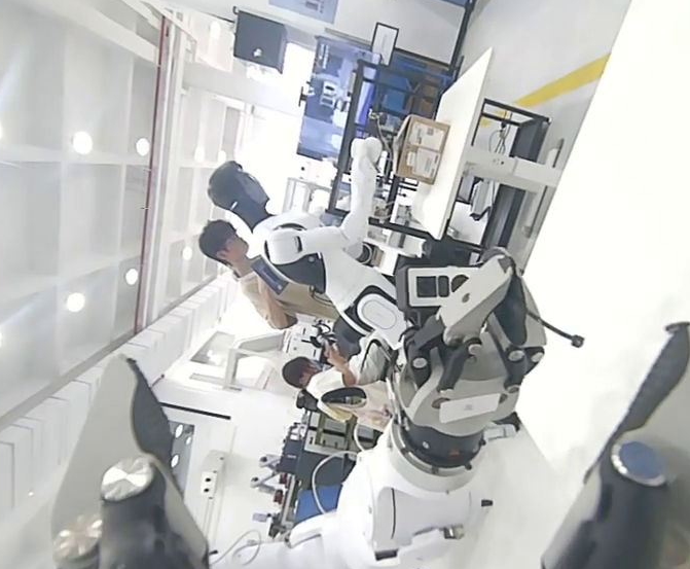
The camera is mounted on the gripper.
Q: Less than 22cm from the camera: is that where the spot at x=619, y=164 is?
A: nope
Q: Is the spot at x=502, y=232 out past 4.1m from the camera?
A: nope
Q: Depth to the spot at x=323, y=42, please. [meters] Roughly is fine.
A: Estimated at 4.70m.
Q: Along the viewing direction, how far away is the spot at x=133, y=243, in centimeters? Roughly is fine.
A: Roughly 565cm.
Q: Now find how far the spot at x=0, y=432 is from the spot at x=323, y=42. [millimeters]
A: Around 4623mm.
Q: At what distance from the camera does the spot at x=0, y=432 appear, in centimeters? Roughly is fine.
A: It's 426cm away.
